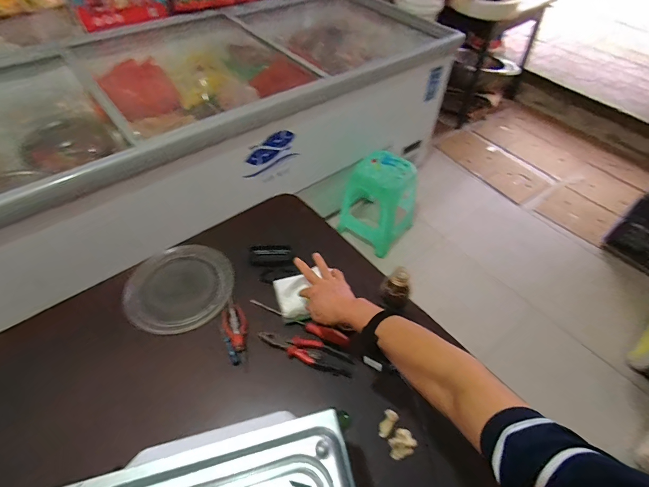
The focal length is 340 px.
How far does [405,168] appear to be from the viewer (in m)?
1.66

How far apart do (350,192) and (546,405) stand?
4.853 ft

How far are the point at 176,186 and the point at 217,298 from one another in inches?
31.91

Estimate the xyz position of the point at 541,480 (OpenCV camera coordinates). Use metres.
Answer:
(0.179, 0.195, 0.265)

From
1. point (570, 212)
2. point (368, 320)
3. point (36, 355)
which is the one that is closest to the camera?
point (368, 320)

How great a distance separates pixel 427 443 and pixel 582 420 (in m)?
1.53

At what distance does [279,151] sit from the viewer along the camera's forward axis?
57.00 inches

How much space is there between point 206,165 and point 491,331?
1.67 meters

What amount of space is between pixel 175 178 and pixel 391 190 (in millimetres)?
956

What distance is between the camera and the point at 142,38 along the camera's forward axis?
1707 mm

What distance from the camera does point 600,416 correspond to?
156.4 cm

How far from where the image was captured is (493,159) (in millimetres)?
2419

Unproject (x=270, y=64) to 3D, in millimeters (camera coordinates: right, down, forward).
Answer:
(-293, -987, 1957)

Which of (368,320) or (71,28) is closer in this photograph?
(368,320)

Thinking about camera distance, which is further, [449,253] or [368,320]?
[449,253]

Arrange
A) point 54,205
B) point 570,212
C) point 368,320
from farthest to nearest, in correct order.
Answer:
point 570,212 → point 54,205 → point 368,320

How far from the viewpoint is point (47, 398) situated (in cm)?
73.5

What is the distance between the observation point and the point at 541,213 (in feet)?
6.92

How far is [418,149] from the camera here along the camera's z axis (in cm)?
212.0

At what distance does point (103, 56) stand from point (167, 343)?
143.1 centimetres

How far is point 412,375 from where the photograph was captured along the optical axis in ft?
1.48

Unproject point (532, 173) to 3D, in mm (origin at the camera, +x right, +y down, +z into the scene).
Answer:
(1434, -478, 2330)

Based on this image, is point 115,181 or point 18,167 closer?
point 115,181
